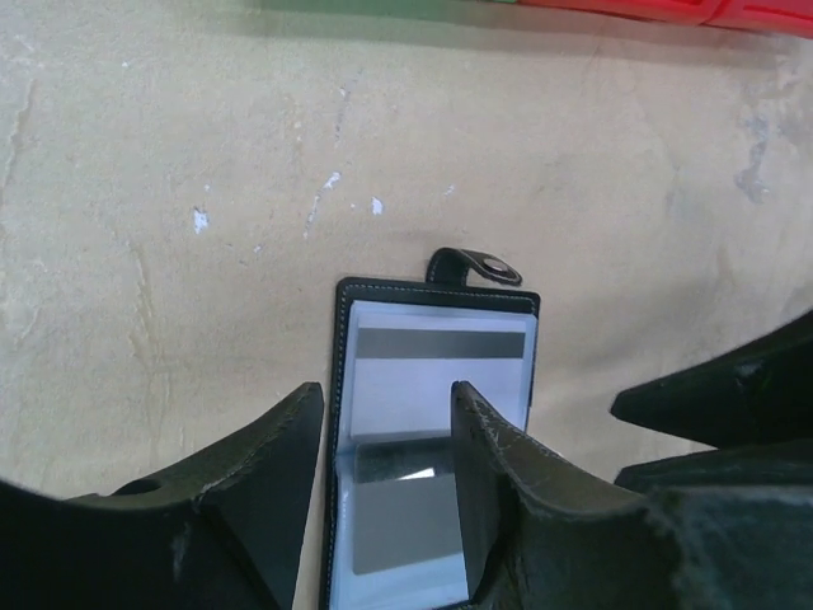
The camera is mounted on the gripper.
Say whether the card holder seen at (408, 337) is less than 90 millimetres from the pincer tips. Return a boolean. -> True
